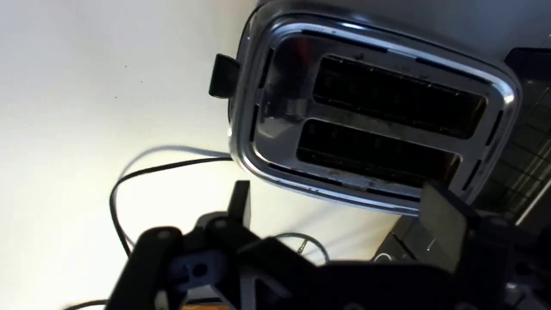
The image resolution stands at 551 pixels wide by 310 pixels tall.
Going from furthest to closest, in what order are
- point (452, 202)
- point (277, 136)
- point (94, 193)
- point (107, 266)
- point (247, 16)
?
point (107, 266) > point (94, 193) > point (247, 16) > point (277, 136) > point (452, 202)

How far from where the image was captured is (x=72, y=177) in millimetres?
457

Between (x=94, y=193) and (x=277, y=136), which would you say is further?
(x=94, y=193)

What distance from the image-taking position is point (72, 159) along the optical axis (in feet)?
1.467

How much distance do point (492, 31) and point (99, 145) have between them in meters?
0.542

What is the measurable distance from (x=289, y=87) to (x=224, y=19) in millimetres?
203

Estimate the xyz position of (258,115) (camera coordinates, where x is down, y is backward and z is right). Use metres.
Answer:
(-0.032, -0.247, -0.015)

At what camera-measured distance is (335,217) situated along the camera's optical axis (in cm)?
49.5

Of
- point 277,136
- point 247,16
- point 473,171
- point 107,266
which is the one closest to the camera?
point 277,136

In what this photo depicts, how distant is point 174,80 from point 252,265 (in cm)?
37.2

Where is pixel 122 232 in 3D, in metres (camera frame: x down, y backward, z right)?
(0.118, -0.490, -0.240)

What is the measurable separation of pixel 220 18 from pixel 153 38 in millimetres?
88

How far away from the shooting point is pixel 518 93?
0.823ft

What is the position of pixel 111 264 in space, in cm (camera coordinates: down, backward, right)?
(17.5, -51.3, -26.8)

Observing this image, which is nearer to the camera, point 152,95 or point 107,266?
point 152,95

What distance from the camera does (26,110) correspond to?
0.422 meters

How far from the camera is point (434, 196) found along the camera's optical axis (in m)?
0.146

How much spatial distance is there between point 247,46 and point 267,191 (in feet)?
0.894

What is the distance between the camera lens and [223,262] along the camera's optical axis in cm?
11.1

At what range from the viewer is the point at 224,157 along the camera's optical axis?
17.86 inches

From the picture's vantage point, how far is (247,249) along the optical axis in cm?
9.3

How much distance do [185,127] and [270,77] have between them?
233 mm
